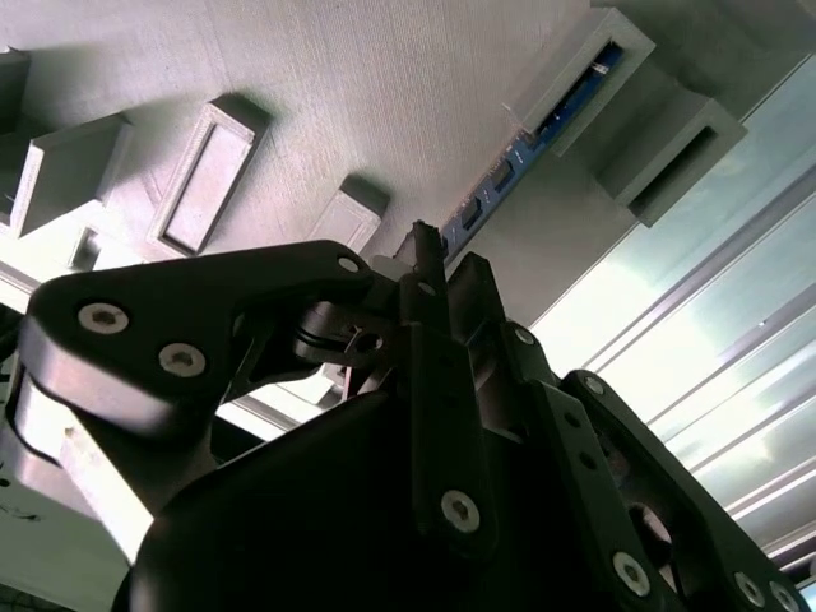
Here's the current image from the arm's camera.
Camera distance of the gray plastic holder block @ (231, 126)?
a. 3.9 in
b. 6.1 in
b.
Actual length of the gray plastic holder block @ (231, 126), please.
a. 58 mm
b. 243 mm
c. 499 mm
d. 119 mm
a.
